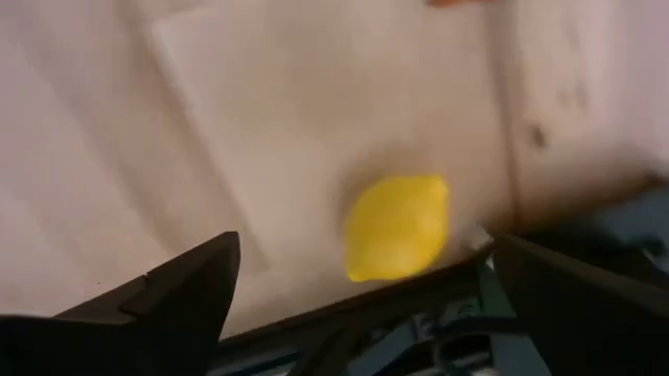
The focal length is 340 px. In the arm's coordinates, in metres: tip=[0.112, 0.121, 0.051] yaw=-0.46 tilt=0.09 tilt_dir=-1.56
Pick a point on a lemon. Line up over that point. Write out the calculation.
Lemon: pixel (395, 226)
Going straight down, the gripper lands at: (347, 169)
Error right in the image ≈ 0.021 m
Error up in the image ≈ -0.019 m
Image right, in the arm's axes = (cos(yaw), sin(yaw)) = (cos(-0.46), sin(-0.46)) = (0.896, -0.444)
Image up, in the arm's axes = (-sin(yaw), cos(yaw)) = (0.444, 0.896)
Move = error right * image right + error up * image up = 0.021 * (0.896, -0.444) + (-0.019) * (0.444, 0.896) = (0.010, -0.026) m
Goal = tip + move = (0.112, 0.121) + (0.010, -0.026) = (0.122, 0.095) m
Length of the move = sqrt(0.010^2 + (-0.026)^2) = 0.028 m
Lined up before moving (within 0.02 m)? 0.028 >= 0.02, so no
